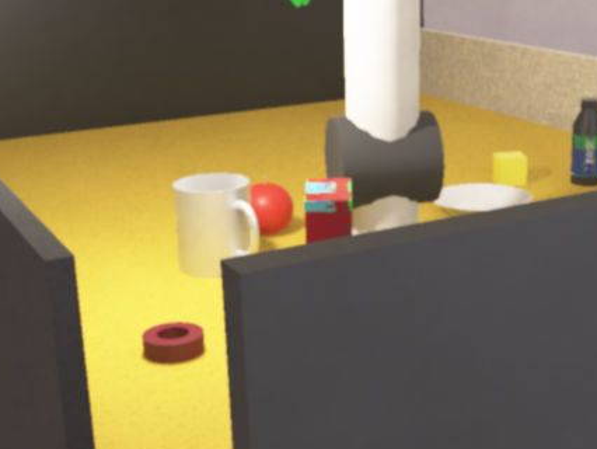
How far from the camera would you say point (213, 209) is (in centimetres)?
124.9

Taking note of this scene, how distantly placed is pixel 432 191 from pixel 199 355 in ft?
1.157

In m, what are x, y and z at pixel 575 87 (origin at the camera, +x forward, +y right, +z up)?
(1.953, 0.508, 0.251)

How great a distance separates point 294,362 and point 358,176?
2.618 feet

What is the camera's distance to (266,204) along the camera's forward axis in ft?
4.566

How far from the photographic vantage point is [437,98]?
2.355 metres

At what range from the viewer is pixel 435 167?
121.8cm

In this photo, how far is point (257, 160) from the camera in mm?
1846

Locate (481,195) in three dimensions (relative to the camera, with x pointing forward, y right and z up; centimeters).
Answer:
(153.8, 26.4, 4.2)

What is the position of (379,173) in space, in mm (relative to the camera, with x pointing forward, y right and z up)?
(1208, 91, 58)

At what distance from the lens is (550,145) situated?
188.2 cm

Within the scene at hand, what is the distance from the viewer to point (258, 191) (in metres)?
1.401

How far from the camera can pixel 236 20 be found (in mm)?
2227

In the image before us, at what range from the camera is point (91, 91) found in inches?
84.01
